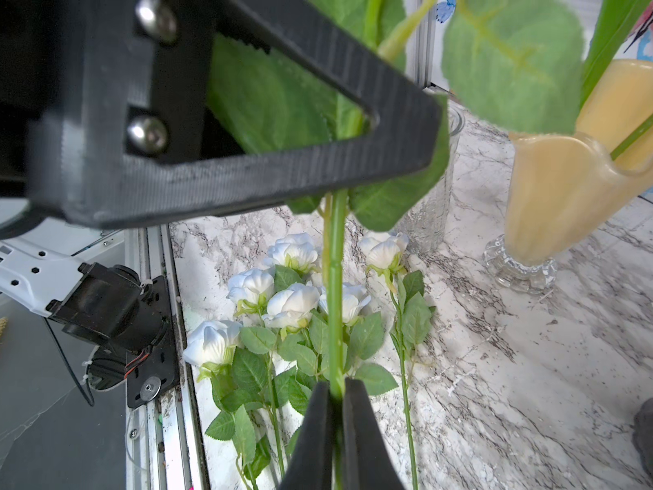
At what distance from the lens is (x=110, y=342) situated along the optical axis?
0.372 metres

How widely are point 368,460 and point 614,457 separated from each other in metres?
0.371

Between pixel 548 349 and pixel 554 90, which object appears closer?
pixel 554 90

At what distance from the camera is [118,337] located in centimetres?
37.0

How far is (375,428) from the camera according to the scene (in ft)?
0.236

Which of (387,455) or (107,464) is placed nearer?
(387,455)

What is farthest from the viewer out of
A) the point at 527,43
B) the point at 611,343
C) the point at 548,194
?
the point at 611,343

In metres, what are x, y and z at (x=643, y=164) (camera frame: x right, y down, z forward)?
(0.215, -0.051, 0.181)

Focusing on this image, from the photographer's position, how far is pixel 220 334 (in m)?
0.363

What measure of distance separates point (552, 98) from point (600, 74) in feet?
0.940

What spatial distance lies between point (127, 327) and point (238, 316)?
5.75 inches

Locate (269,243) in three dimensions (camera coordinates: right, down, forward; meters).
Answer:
(-0.105, -0.004, 0.516)

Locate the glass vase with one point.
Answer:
(434,213)

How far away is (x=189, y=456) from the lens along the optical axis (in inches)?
13.54

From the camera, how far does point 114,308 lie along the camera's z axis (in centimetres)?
34.9

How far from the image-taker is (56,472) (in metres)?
0.363

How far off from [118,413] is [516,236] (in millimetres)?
569

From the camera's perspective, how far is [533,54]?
0.063 m
